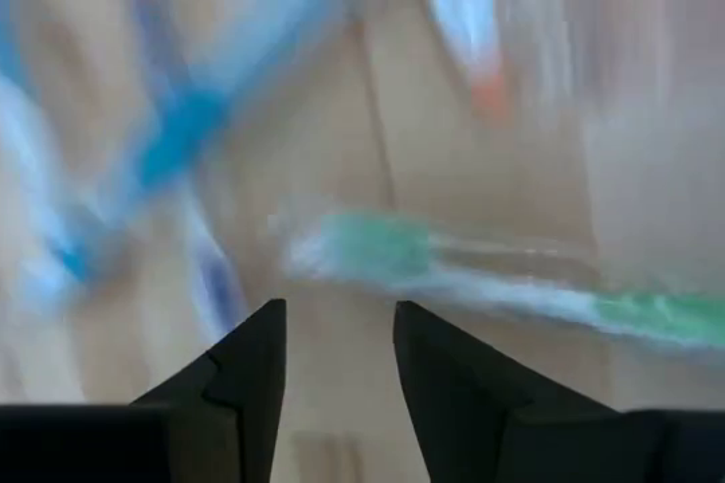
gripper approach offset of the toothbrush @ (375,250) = 0.6 inches
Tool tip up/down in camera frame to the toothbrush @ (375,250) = up
